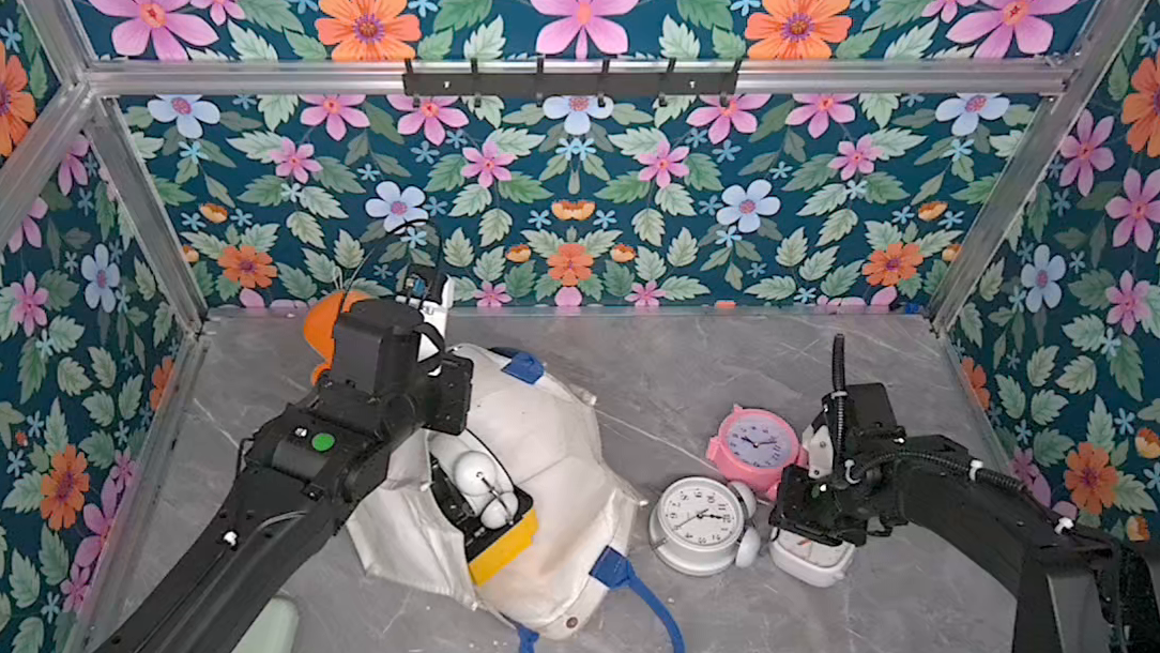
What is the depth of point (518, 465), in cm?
102.5
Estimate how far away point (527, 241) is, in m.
1.170
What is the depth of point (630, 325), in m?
1.215
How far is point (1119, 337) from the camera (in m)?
0.908
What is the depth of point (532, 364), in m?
0.790
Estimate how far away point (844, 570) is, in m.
0.921
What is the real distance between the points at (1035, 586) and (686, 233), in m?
0.760
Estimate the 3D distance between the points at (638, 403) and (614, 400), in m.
0.034
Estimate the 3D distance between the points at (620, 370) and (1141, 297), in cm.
62.4
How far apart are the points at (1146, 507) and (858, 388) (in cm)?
40.5
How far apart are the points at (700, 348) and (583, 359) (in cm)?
18.1
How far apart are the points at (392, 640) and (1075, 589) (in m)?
0.679
